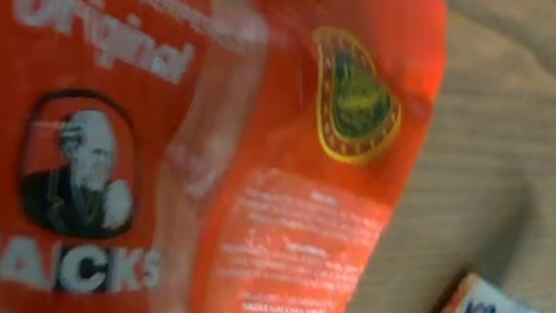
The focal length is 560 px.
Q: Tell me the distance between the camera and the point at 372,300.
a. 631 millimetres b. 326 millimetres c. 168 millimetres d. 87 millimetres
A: c
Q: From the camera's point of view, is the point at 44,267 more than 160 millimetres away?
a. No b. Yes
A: a
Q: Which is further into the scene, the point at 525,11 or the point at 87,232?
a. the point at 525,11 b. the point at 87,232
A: a
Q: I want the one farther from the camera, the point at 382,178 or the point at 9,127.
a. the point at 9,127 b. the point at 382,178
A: b
